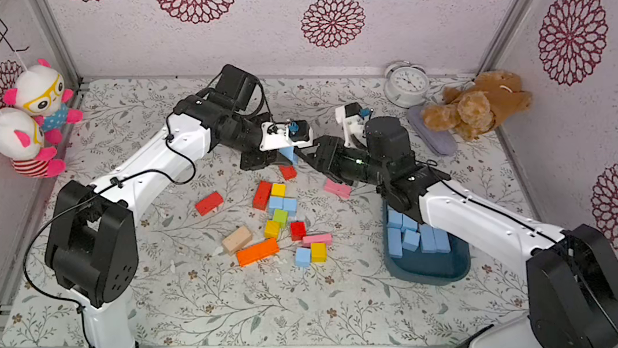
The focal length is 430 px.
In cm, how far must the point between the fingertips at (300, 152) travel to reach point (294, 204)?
16.4
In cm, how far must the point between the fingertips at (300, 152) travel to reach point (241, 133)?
16.7
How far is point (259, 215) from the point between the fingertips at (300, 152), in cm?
20.9
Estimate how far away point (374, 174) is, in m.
0.720
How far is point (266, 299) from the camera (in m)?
0.852
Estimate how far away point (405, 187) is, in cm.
64.3
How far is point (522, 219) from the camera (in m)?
0.518
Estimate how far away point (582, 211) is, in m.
0.907
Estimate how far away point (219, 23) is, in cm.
114.4
